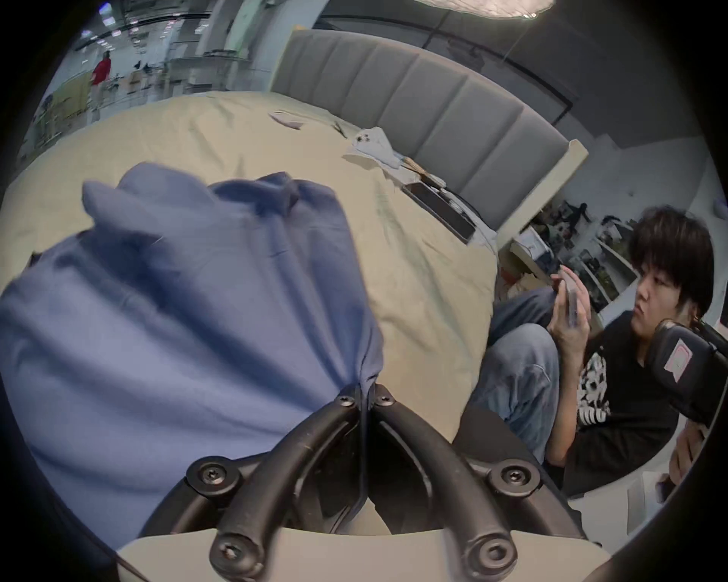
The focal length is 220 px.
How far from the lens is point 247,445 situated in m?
0.081

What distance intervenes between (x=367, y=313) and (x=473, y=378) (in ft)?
0.374

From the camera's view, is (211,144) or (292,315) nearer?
(292,315)

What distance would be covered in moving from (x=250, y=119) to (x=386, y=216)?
39.5cm

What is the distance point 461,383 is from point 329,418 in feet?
0.419

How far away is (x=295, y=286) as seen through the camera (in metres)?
0.137

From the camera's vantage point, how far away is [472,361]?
0.176 metres

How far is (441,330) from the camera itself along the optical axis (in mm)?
181

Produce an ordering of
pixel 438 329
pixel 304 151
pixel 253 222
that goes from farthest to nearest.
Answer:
pixel 304 151, pixel 438 329, pixel 253 222

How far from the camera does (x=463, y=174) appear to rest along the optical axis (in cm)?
49.3

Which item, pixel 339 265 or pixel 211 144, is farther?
pixel 211 144

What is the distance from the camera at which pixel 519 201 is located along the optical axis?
45.4cm

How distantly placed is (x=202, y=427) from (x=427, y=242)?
0.293 metres

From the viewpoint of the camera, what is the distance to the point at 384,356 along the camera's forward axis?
0.470ft

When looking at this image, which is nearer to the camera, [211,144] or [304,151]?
[211,144]

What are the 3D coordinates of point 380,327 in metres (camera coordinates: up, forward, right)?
(-0.026, 0.153, 0.011)

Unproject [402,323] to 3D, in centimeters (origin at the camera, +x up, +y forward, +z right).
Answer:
(-2.4, 16.4, 3.0)

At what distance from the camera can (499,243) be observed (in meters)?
0.551

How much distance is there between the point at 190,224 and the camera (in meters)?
0.119

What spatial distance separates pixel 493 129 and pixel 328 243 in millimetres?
574

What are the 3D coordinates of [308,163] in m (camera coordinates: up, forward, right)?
(0.189, 0.276, -0.082)

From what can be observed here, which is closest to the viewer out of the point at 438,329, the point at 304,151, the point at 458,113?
the point at 438,329

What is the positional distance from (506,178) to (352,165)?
41.6 centimetres
